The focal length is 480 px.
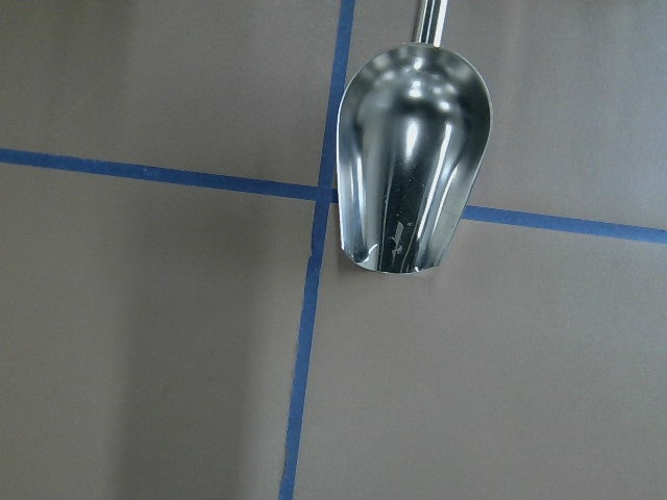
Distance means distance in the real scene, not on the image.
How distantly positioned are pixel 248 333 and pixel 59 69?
0.228 m

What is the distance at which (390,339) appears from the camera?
0.342 m

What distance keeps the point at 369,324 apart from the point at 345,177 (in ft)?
0.344

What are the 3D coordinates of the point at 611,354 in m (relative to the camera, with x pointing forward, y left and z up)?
(0.346, -0.199, -0.077)

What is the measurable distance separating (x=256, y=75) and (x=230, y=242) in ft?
0.391

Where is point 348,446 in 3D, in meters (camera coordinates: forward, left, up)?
(0.341, -0.010, -0.140)

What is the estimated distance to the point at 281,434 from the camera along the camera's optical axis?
13.38 inches

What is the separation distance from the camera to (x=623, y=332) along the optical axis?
34.6 centimetres

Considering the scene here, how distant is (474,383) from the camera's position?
343 mm

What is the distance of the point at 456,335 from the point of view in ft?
1.125

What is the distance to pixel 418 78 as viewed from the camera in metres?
0.300

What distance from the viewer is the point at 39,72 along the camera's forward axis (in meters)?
0.336

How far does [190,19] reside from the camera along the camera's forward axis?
339 mm

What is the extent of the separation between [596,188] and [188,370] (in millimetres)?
318

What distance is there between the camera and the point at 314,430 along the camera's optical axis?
0.340 meters

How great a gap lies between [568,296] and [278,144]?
23.4 cm

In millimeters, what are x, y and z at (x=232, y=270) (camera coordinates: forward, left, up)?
(339, 72, -15)

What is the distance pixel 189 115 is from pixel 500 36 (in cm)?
22.8
